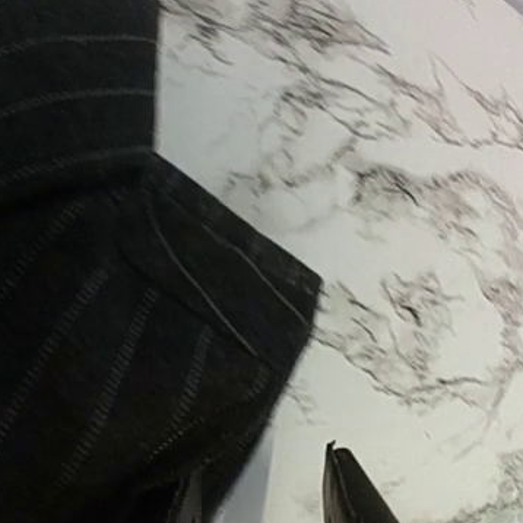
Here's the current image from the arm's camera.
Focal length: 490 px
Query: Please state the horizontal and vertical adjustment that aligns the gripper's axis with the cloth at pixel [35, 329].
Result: left by 4.4 cm / up by 3.1 cm
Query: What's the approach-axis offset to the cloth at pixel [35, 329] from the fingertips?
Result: 0.7 cm
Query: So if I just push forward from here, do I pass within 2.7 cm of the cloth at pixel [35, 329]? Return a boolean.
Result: false
